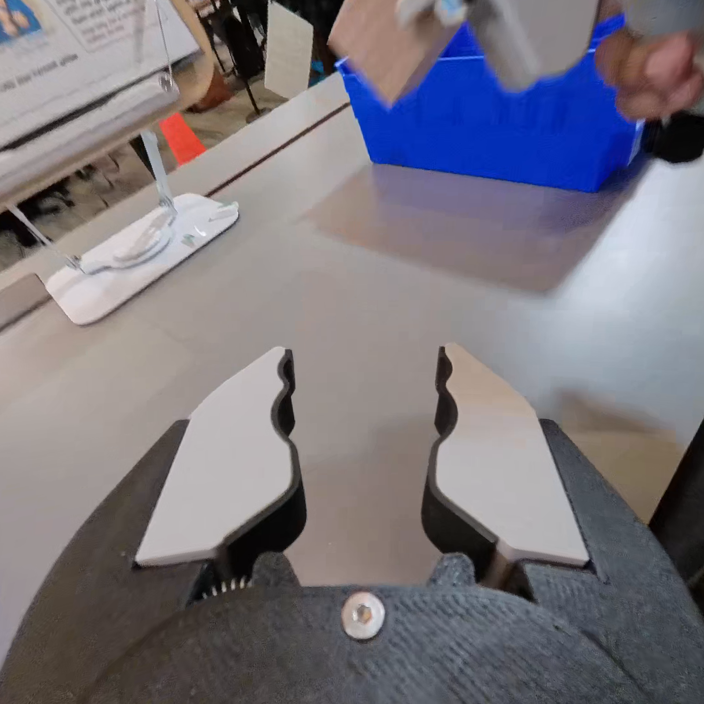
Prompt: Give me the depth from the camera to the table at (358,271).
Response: 33.0 cm.

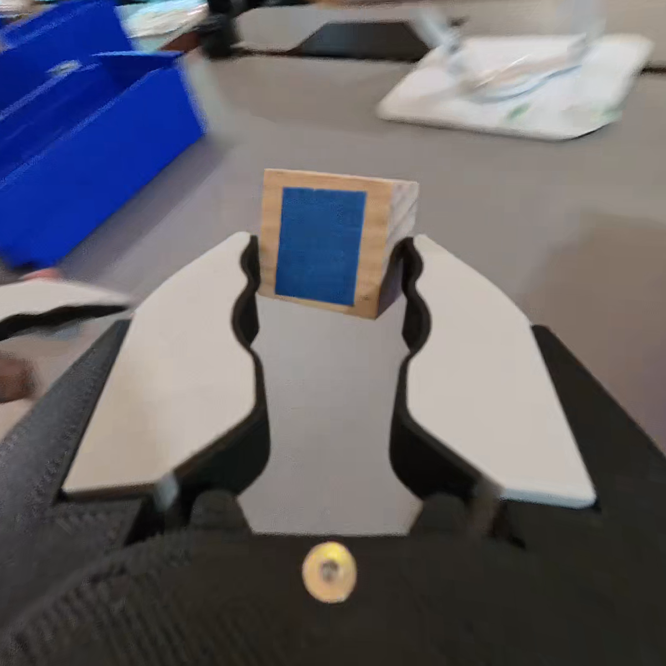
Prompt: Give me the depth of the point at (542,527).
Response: 6.4 cm.

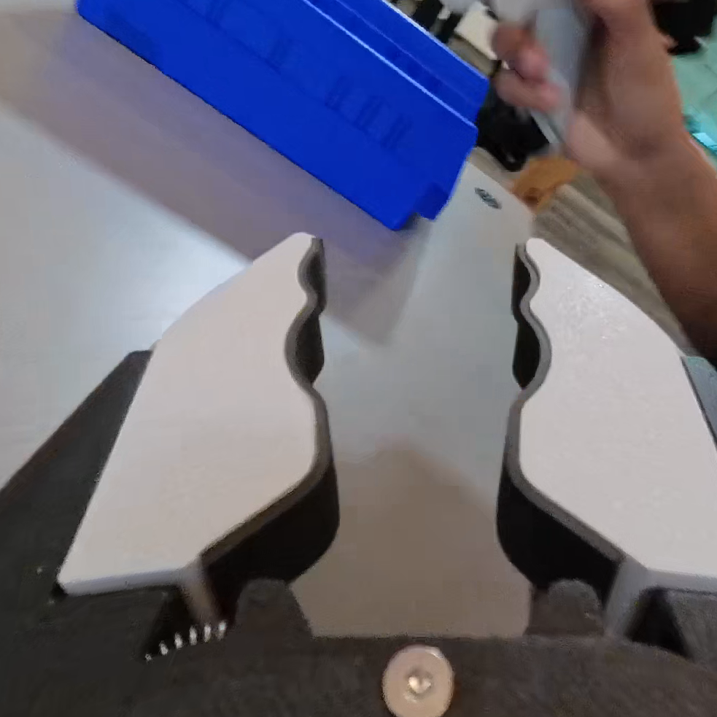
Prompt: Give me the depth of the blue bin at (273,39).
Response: 36.7 cm.

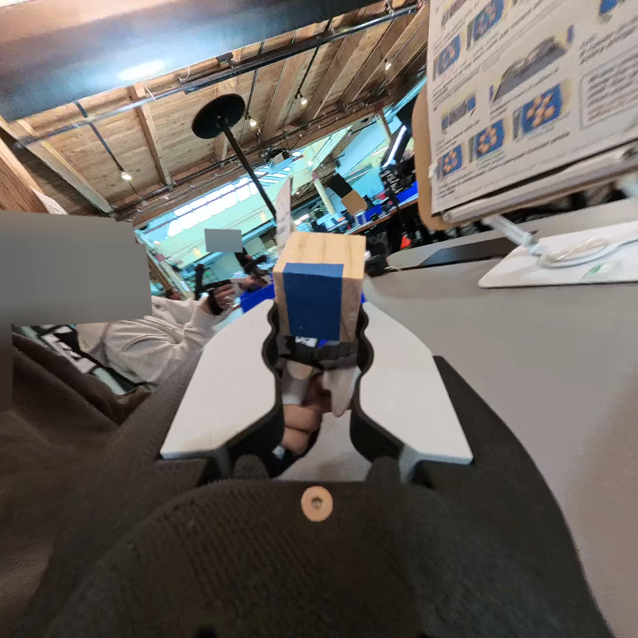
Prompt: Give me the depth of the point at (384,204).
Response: 273.4 cm.

